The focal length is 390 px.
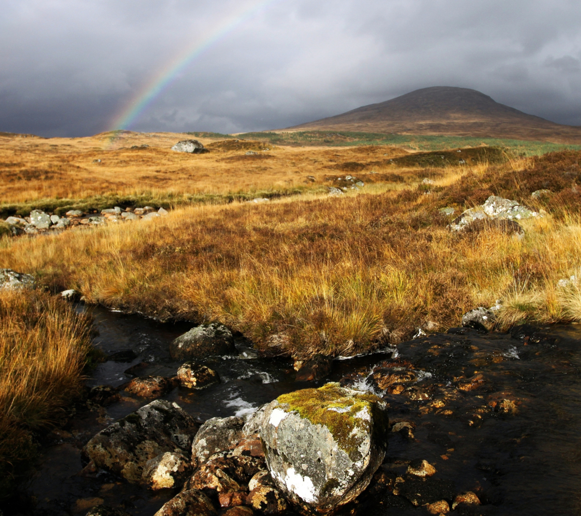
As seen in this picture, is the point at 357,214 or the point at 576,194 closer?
the point at 576,194

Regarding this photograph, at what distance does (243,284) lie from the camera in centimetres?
744

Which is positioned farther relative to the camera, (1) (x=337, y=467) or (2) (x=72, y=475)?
(2) (x=72, y=475)

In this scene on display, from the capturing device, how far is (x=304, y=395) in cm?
302

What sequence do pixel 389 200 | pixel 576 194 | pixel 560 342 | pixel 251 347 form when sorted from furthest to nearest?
pixel 389 200 → pixel 576 194 → pixel 251 347 → pixel 560 342

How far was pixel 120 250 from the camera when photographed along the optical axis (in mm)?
11711

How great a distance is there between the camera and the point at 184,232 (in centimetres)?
1348

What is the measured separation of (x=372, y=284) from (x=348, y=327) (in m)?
1.28

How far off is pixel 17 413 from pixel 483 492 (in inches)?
163

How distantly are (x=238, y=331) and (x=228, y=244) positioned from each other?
14.3ft

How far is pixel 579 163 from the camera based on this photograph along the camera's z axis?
38.3 ft

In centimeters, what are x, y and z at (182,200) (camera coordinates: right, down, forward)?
(-704, -379, 2559)

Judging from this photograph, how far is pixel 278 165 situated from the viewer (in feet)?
148

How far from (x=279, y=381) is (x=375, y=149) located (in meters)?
57.0

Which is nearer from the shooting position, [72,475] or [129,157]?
[72,475]

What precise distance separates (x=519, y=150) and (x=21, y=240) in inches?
1949

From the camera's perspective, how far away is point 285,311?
638 centimetres

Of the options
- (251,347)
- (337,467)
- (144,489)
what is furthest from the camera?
(251,347)

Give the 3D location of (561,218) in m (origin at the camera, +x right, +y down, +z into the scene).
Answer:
(6.23, -0.91, 8.99)

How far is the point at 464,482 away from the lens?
2.74 meters

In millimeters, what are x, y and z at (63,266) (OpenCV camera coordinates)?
(-6577, 251, 11305)

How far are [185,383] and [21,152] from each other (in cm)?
6167

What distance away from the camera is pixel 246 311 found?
6.73 m
